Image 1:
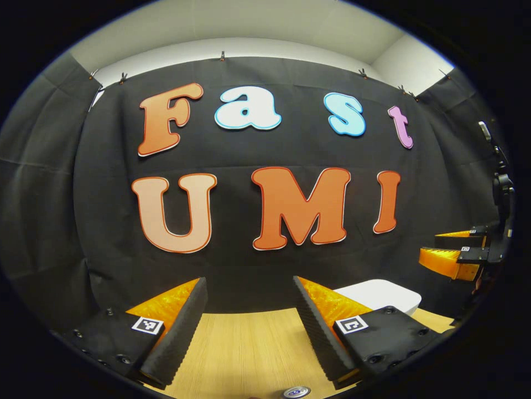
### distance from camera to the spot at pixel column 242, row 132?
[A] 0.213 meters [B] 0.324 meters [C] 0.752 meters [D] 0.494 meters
D

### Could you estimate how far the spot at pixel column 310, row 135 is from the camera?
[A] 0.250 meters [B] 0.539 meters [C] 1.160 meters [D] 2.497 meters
B

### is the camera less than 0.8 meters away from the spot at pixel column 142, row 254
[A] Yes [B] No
A

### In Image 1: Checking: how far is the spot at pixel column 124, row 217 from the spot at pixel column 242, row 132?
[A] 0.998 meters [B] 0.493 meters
B

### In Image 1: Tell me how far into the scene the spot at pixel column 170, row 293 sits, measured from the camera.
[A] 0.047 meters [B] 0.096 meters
B

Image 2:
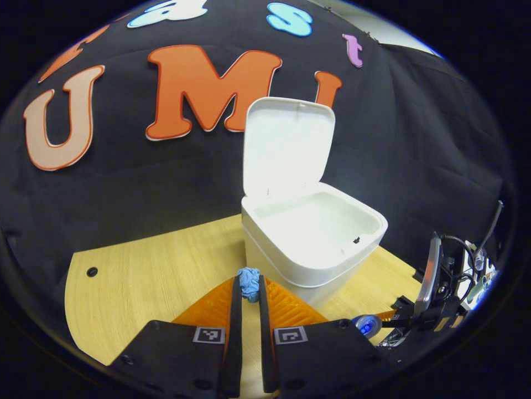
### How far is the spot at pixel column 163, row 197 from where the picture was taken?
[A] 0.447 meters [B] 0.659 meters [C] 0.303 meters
A

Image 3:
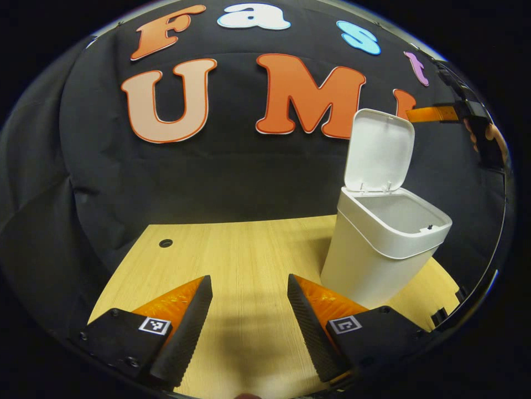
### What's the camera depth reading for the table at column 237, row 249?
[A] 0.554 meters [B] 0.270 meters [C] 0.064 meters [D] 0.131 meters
A

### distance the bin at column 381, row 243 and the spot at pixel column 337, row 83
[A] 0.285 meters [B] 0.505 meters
B

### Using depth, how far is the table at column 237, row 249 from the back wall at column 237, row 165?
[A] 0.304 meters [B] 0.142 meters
A

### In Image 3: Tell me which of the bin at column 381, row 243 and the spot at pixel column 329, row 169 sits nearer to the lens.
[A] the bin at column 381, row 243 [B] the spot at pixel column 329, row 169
A

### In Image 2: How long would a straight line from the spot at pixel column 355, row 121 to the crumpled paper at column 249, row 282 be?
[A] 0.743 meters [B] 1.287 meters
A

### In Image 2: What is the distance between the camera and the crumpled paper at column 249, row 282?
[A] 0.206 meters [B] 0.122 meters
B

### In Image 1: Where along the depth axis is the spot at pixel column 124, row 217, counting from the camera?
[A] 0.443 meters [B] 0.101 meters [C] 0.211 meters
A

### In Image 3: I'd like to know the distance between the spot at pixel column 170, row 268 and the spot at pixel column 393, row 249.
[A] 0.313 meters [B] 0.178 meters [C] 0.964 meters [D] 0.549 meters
D

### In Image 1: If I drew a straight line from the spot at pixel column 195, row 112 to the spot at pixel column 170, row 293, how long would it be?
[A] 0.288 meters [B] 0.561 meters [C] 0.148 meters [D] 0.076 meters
B

